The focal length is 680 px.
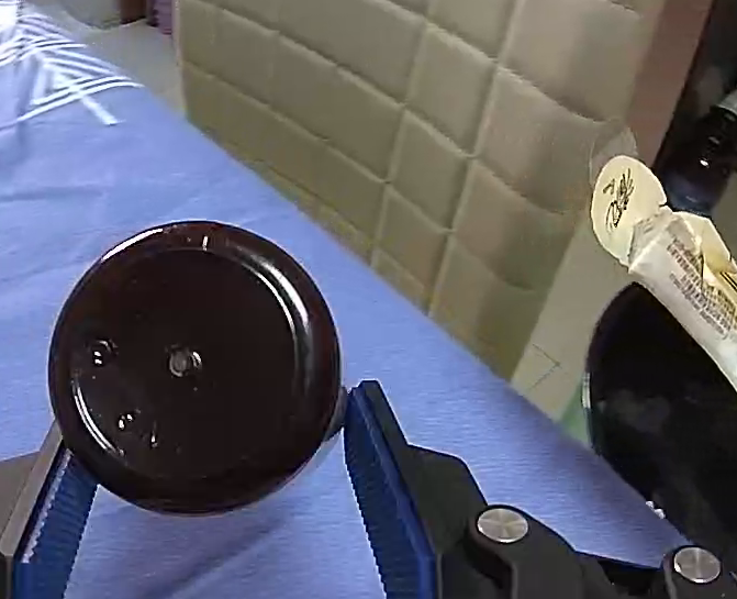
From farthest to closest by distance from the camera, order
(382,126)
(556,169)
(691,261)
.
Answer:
(382,126), (556,169), (691,261)

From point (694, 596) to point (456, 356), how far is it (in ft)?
0.559

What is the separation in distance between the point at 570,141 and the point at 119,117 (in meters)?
0.238

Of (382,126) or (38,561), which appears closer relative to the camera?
(38,561)

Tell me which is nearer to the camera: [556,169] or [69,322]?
[69,322]

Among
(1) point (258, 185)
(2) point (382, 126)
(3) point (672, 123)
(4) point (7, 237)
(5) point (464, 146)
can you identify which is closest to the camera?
(4) point (7, 237)

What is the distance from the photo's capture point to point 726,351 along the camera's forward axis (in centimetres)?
15.3

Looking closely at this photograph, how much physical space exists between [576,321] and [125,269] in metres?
1.278

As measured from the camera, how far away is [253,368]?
92 mm

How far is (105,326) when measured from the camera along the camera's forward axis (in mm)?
92

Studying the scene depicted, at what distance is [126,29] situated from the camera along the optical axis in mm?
1868

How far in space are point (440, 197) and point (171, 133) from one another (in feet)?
0.652

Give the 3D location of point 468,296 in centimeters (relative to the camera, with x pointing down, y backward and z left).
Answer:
(-0.1, -46.4, -6.9)

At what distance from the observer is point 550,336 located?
49.35 inches

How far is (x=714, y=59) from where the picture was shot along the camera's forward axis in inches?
53.63

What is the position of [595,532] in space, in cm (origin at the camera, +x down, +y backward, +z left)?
(7.3, -19.6, -7.4)

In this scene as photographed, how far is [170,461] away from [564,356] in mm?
1209

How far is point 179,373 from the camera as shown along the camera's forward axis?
9.1 cm

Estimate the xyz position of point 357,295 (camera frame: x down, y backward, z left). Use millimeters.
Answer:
(-2, -250, 4)

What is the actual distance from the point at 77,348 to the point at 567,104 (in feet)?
1.020

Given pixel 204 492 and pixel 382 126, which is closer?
pixel 204 492

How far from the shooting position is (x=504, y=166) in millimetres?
388

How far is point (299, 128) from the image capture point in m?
0.516
